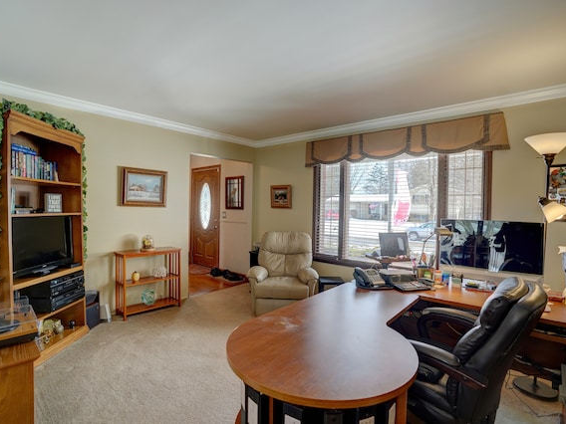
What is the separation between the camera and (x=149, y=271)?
12.8 ft

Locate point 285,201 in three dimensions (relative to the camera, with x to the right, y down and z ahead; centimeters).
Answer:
(3, -17, 482)

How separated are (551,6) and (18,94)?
14.2 ft

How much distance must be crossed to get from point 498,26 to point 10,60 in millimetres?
3586

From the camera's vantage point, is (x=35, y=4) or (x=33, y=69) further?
(x=33, y=69)

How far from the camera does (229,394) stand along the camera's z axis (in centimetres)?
217

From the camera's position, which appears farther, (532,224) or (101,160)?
(101,160)

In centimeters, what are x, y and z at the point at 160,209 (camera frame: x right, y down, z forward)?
(-173, -4, 405)

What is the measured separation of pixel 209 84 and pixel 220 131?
182 centimetres

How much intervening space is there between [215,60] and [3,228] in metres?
2.11

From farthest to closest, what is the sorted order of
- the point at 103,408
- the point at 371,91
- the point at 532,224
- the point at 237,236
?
the point at 237,236, the point at 371,91, the point at 532,224, the point at 103,408

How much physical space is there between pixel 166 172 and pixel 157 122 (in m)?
0.68

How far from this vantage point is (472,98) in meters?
3.08

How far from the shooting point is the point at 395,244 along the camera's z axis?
3183 mm

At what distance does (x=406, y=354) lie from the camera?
1.37 m

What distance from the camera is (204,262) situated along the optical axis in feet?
21.2

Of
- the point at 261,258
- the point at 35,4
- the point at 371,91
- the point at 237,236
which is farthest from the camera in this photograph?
the point at 237,236

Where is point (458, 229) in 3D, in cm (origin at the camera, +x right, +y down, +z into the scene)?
(159, 16, 271)

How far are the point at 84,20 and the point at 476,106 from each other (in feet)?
11.8

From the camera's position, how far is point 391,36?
6.48 feet

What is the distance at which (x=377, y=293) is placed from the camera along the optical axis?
240 centimetres

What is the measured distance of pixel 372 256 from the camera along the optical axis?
3234 mm

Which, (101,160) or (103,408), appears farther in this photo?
(101,160)
